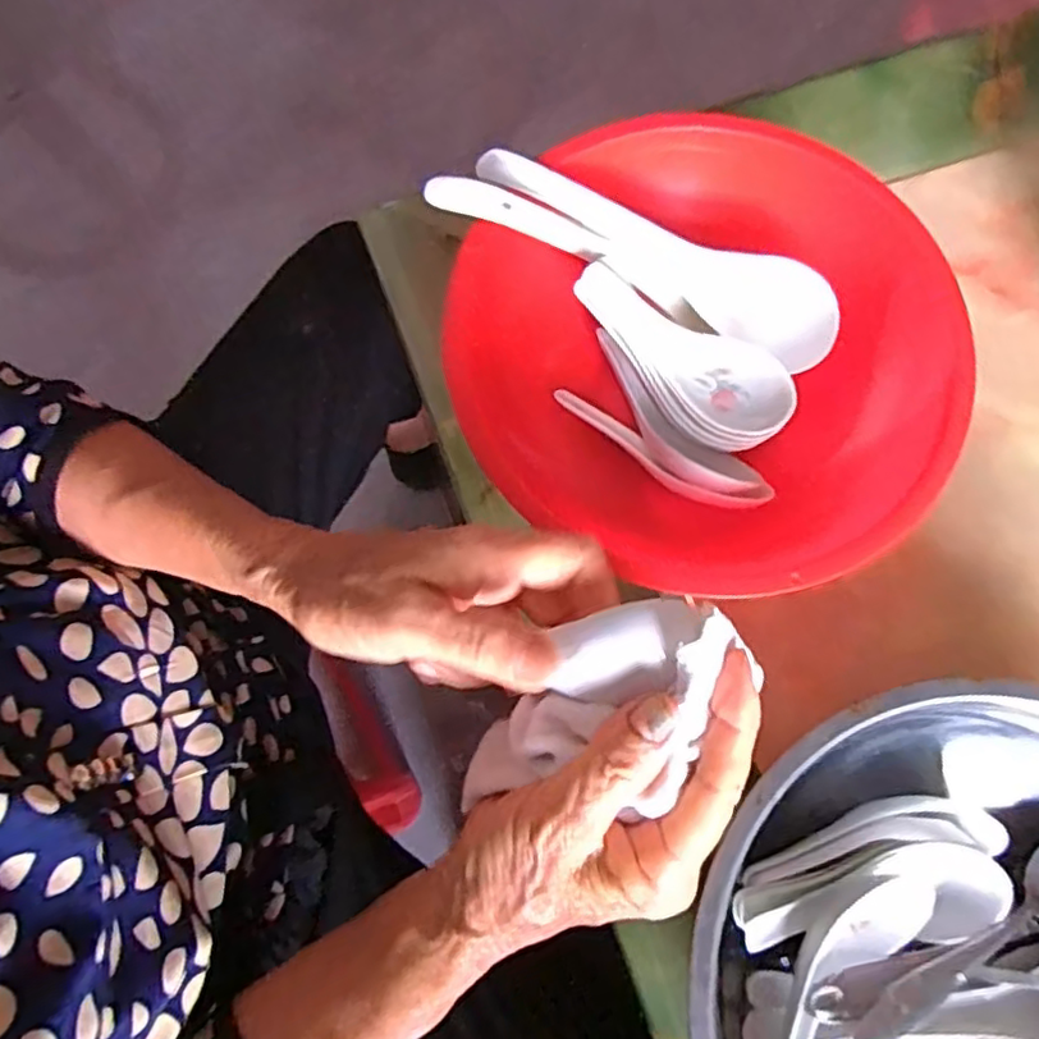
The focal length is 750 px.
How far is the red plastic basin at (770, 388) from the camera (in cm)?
40.2
